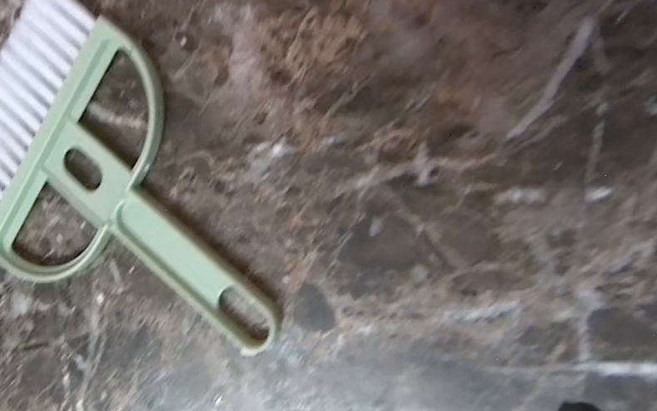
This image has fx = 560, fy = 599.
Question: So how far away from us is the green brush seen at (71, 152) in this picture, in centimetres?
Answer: about 23 cm

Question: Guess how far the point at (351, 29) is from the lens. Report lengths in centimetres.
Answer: about 20 cm

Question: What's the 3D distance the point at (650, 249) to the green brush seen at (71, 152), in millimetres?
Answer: about 214 mm

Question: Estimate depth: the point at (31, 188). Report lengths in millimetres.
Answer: about 234 mm

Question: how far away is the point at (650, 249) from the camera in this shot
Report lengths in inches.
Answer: about 7 in

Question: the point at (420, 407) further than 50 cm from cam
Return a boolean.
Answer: false

